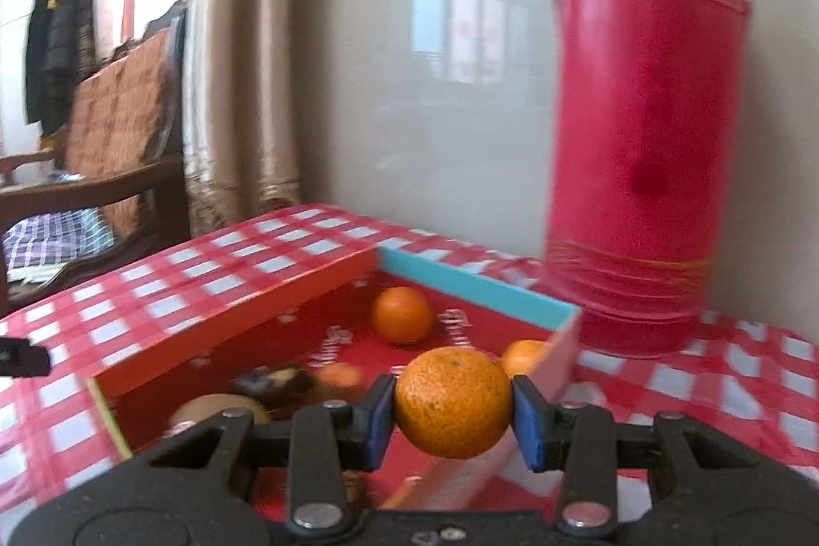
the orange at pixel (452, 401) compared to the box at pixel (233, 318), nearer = orange
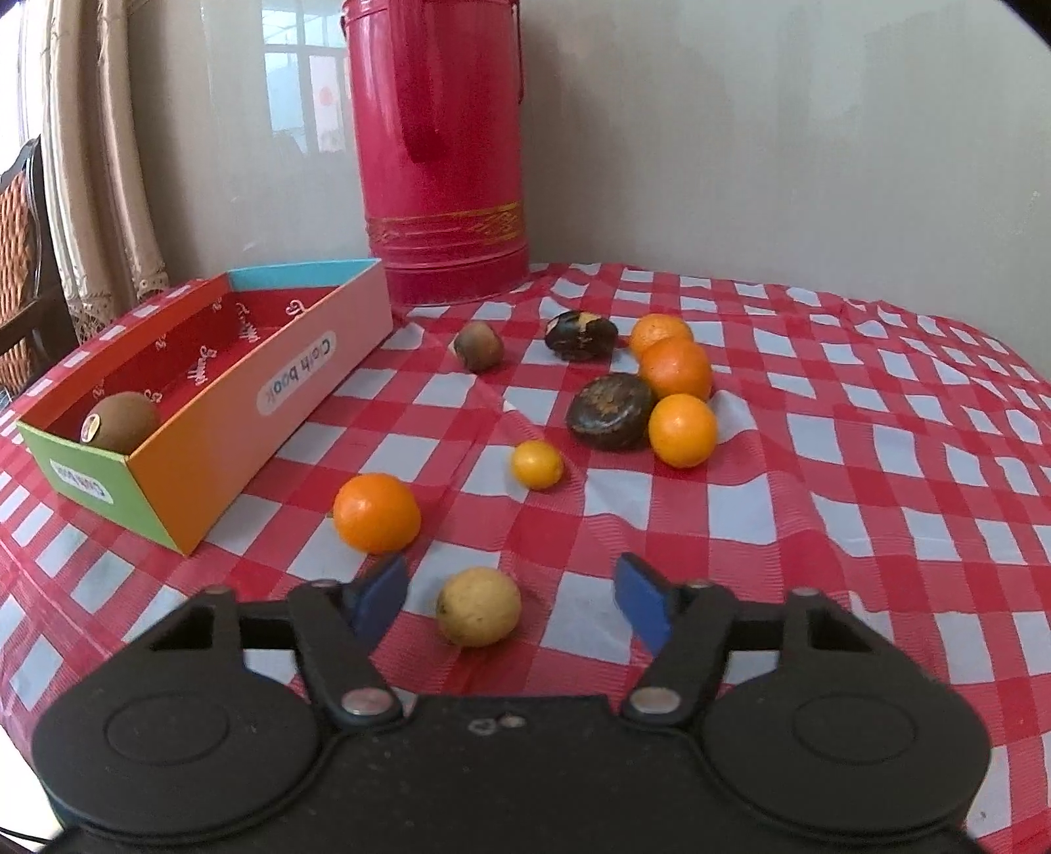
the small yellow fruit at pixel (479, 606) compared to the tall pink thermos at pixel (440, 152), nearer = small yellow fruit
